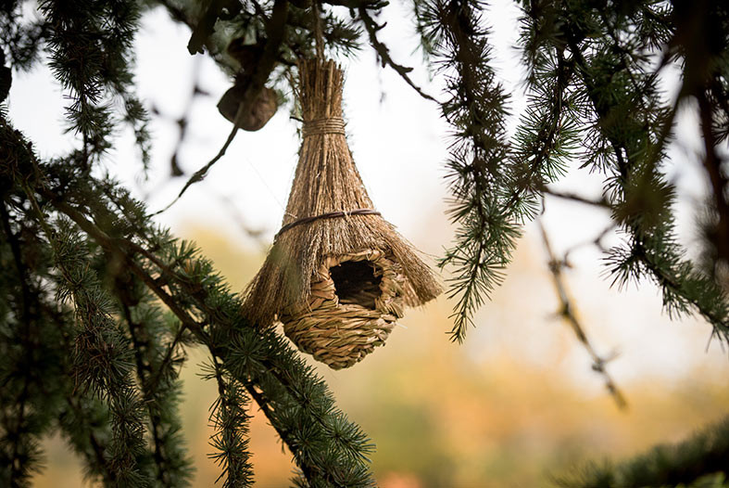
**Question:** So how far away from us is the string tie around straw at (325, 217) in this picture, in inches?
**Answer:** 28.5 inches

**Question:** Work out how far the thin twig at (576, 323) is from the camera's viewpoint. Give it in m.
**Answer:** 0.661 meters

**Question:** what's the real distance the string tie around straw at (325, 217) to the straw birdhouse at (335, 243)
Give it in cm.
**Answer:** 2.8 centimeters

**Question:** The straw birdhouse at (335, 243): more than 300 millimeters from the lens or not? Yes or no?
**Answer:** Yes

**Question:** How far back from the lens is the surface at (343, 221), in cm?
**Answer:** 72.3 centimeters

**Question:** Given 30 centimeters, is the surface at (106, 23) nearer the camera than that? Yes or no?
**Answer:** No

